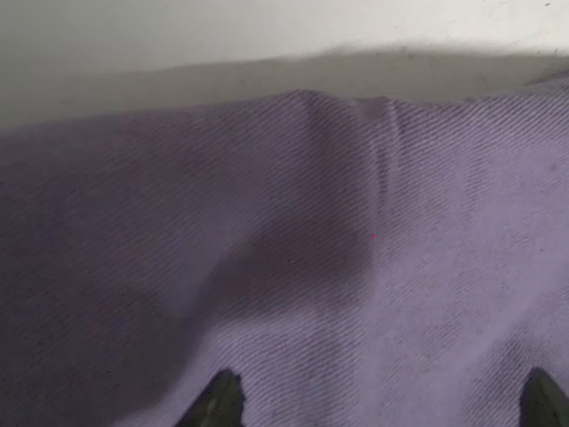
distance between the surface at (16, 118) and the surface at (191, 340): 67 mm
spatial distance the surface at (320, 231) to the surface at (69, 247): 56 mm
estimated depth of the surface at (191, 340): 126 mm
viewer distance to the surface at (443, 313): 141 mm
the surface at (424, 224) range from camera: 130 mm
distance between the surface at (424, 224) and the surface at (443, 313): 28 mm
